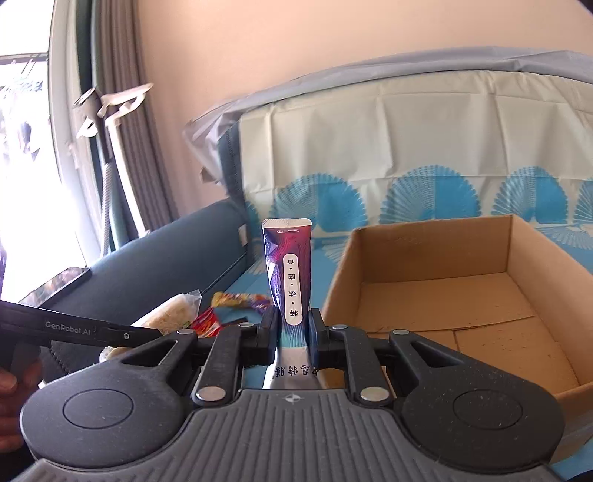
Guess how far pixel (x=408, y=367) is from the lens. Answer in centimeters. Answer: 6.7 centimeters
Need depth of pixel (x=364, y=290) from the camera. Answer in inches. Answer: 17.6 inches
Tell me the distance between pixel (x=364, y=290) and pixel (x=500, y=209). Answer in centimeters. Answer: 44.9 centimeters
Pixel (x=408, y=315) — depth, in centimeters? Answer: 36.2 centimeters
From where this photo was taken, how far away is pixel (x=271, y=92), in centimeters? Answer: 70.0 centimeters
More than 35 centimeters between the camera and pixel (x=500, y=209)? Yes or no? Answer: yes
